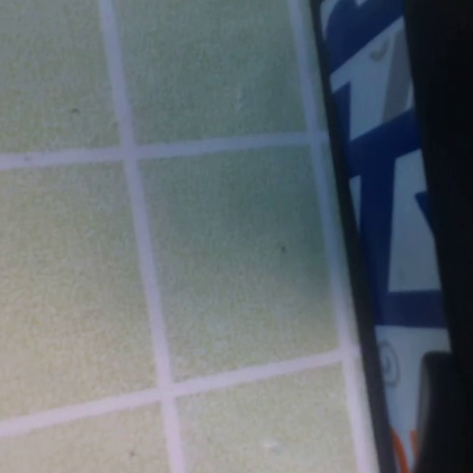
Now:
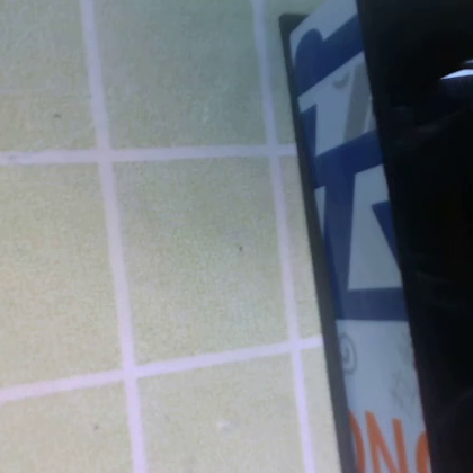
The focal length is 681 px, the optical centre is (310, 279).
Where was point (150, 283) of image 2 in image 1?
[184, 291]
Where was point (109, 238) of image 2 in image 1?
[138, 243]
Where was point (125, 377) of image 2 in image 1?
[162, 397]
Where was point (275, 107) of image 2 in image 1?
[315, 89]
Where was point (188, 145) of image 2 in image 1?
[221, 137]
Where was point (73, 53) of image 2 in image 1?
[90, 40]
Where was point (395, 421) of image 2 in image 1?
hidden
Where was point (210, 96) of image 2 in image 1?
[242, 80]
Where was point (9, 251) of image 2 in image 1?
[29, 263]
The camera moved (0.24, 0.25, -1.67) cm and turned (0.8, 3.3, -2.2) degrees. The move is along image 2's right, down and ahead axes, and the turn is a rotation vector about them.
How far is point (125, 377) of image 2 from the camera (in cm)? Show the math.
In image 1: (162, 397)
Lens distortion: small
Without the rotation = (162, 397) rotated by (-0.8, -3.3, 2.2) degrees = (115, 402)
Parallax in y = 402 − 377 = 25 px
Pixels from centre = 402 − 279 = 123 px
Depth = (focal length × move down − pixels from centre × move ahead) / parallax = (681 × 0.25 − 123 × (-1.67)) / 25 = (170.25 − (-205.41)) / 25 = 375.66 / 25 = 15.0 cm
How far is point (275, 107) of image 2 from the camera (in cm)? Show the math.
In image 1: (315, 89)
Lens distortion: small
Without the rotation = (315, 89) rotated by (-0.8, -3.3, 2.2) degrees = (283, 99)
Parallax in x = 283 − 275 = 8 px, too small to triangulate
Depth by eye ≈ 16.6 cm
